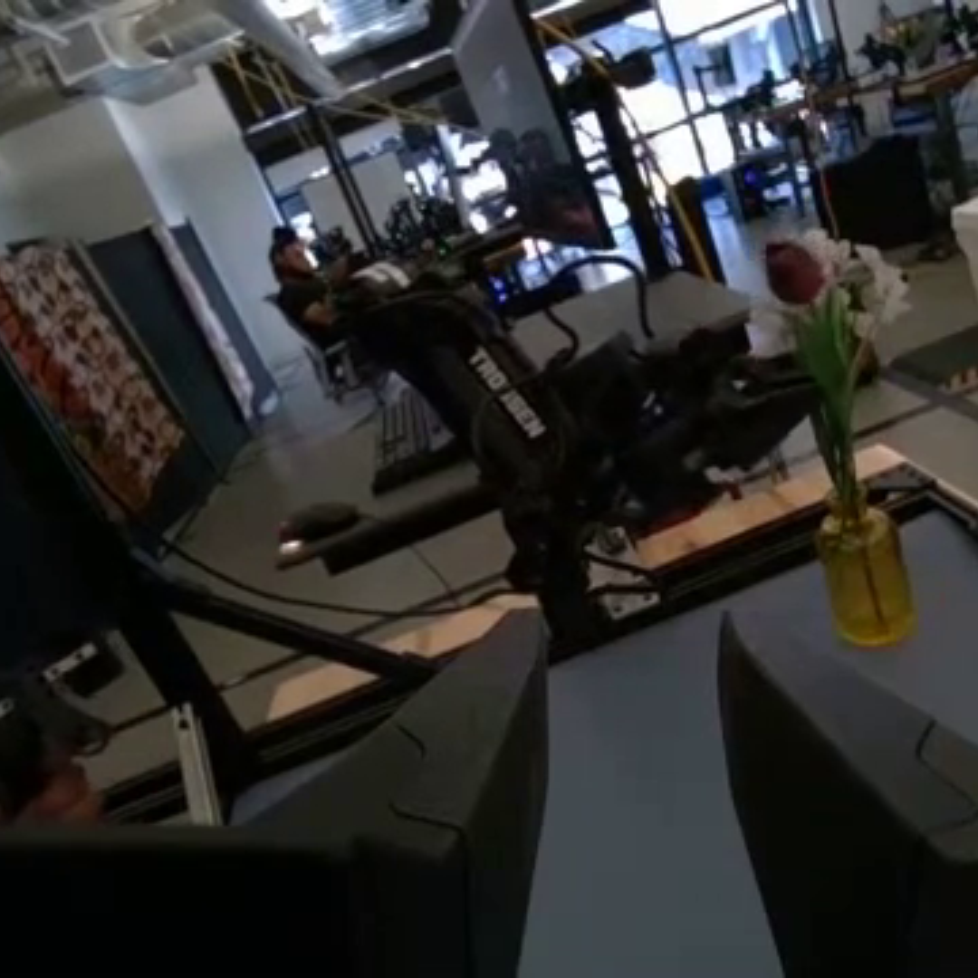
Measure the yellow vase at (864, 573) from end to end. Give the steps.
True span ≈ 11.0 cm
Opposite edges: (852, 515), (880, 646)
Span in pixels = √((880 - 852)² + (646 - 515)²) = 134 px
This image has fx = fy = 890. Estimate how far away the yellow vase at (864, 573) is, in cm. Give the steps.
Distance = focal length × true span / span in pixels = 890 × 11.0 / 134 = 73.1 cm
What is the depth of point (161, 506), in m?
4.505
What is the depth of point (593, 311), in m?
1.564
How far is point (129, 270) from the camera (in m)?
5.070
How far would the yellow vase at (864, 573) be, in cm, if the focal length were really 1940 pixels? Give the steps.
Distance = focal length × true span / span in pixels = 1940 × 11.0 / 134 = 159.3 cm
